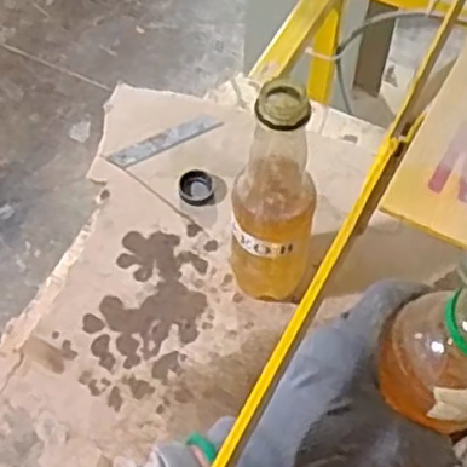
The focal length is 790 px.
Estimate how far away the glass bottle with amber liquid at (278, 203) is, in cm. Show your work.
Edges: (278, 78), (272, 301)
Actual size ≈ 14.7 cm
Apparent size = √((278 - 272)² + (301 - 78)²) = 223 px
Depth = focal length · actual size / apparent size = 790 · 14.7 / 223 = 52.1 cm
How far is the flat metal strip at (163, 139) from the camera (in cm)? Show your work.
Edges: (112, 163), (215, 118)
Actual size ≈ 9.9 cm
Apparent size = √((215 - 112)² + (163 - 118)²) = 112 px
Depth = focal length · actual size / apparent size = 790 · 9.9 / 112 = 69.8 cm
